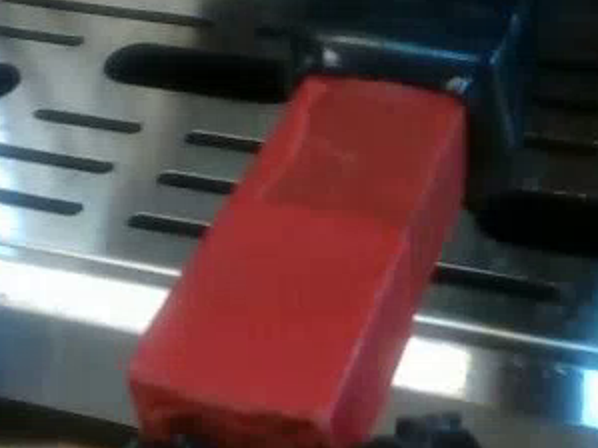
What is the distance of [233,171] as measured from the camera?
0.301 metres

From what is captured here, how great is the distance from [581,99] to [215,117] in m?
0.093

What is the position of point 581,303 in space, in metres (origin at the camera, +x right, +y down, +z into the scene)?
(0.059, 0.017, 0.256)

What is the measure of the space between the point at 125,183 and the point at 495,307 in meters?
0.098

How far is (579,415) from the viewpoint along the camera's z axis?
232 millimetres

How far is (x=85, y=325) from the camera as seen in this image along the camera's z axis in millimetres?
262

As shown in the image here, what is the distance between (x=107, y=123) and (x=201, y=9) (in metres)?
0.055

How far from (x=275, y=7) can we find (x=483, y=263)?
122mm

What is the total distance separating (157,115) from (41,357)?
0.265ft

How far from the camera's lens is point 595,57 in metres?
0.325

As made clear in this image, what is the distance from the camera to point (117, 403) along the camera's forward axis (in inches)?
10.64

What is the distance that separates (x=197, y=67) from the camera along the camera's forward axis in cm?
34.4

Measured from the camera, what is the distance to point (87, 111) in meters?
0.324

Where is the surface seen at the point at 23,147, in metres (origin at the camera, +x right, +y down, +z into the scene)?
(-0.071, -0.020, 0.316)

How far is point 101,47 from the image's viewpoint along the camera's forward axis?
34.7 cm

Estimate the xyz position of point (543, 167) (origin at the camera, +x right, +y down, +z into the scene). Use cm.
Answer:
(5.8, -1.3, 29.0)

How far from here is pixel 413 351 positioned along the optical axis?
249 millimetres
